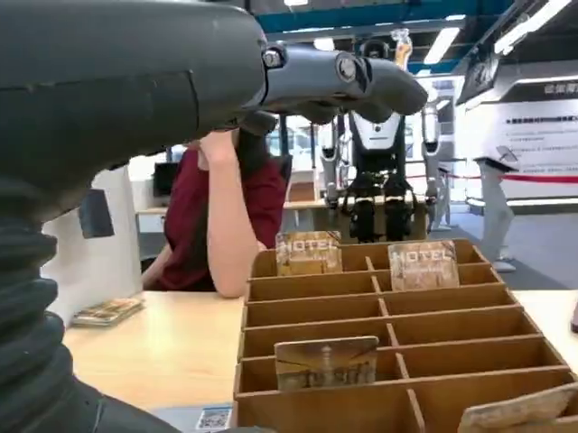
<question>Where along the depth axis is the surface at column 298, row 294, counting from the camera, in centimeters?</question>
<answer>Around 32.7 cm.</answer>
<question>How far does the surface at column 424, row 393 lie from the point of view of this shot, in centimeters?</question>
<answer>Around 22.0 cm.</answer>
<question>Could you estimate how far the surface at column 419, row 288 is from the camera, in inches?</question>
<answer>Around 12.0 in.</answer>
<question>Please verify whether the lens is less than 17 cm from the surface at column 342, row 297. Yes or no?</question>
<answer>No.</answer>
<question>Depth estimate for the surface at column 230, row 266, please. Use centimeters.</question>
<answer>Around 69.4 cm.</answer>
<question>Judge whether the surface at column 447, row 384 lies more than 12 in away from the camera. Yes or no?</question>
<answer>No.</answer>
